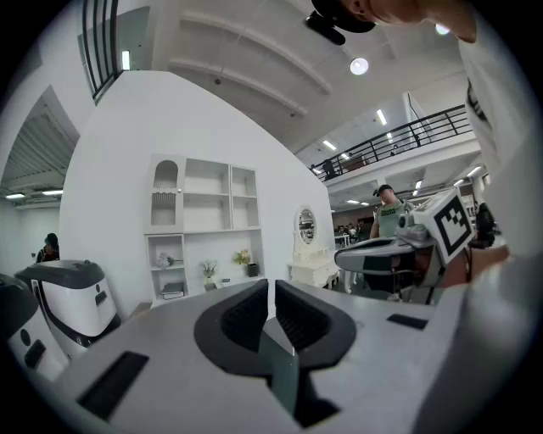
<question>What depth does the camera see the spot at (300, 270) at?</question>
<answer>The spot at (300, 270) is at a depth of 1569 millimeters.</answer>
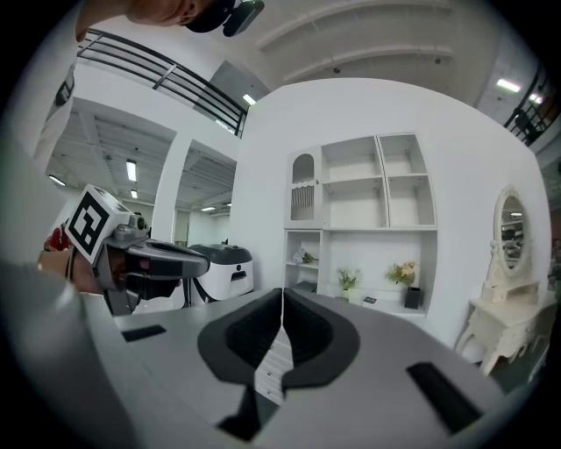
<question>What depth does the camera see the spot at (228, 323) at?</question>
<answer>The spot at (228, 323) is at a depth of 51 millimeters.</answer>
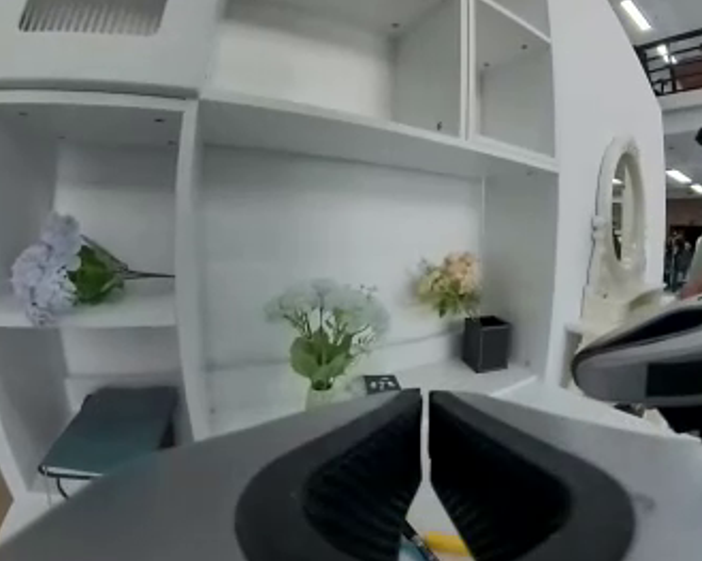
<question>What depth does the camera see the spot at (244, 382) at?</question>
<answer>The spot at (244, 382) is at a depth of 650 millimeters.</answer>
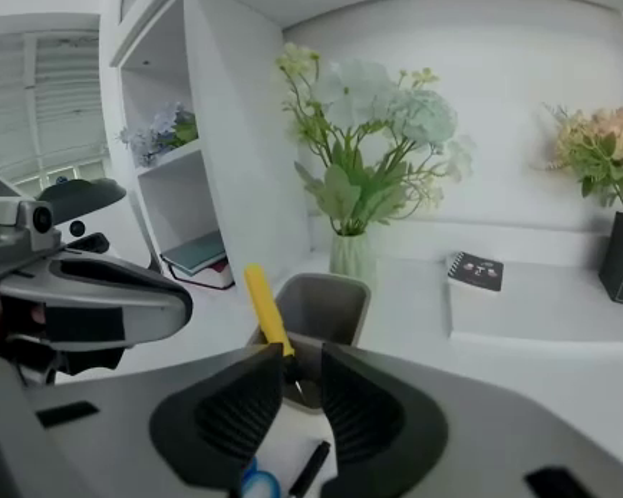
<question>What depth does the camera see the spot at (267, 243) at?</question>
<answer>The spot at (267, 243) is at a depth of 374 millimeters.</answer>
